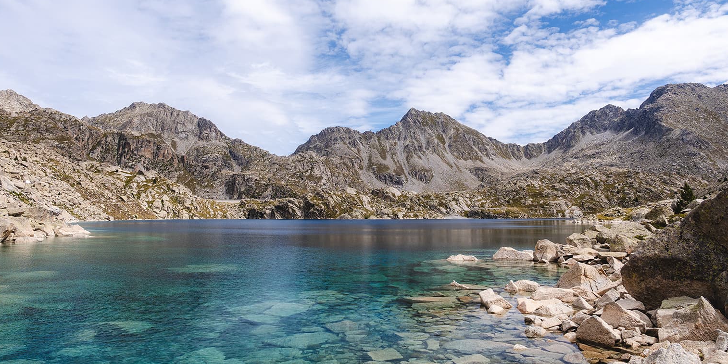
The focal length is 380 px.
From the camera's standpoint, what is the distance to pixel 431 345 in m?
23.0

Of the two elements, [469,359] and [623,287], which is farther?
[623,287]

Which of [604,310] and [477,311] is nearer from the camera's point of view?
[604,310]

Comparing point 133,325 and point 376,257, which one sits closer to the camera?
point 133,325

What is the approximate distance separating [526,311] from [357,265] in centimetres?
3461

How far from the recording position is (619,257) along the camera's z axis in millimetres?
47220

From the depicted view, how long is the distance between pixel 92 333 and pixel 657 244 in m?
37.9

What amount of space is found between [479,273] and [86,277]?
49.9m

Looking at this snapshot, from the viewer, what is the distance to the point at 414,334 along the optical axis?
25096 mm

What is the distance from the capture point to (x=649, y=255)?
25.2 m

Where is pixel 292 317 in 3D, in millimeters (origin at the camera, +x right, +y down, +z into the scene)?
(-5742, 10763, 30028)

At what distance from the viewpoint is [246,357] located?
21.4m

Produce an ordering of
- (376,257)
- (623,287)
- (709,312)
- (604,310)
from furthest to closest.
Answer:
1. (376,257)
2. (623,287)
3. (604,310)
4. (709,312)

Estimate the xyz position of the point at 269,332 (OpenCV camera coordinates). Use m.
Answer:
(-6.62, 10.44, 26.20)

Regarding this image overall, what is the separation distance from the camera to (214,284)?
43.4m

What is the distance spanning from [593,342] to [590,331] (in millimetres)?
611

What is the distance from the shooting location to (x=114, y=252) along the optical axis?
239 ft

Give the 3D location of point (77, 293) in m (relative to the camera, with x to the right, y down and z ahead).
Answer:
(-28.41, 11.06, 36.94)

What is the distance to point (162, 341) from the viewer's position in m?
23.9

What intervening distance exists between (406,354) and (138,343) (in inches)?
651

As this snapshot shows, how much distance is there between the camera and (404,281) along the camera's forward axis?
46.2m

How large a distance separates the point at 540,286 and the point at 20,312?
150ft

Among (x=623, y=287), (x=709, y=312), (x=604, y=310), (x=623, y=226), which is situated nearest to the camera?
(x=709, y=312)
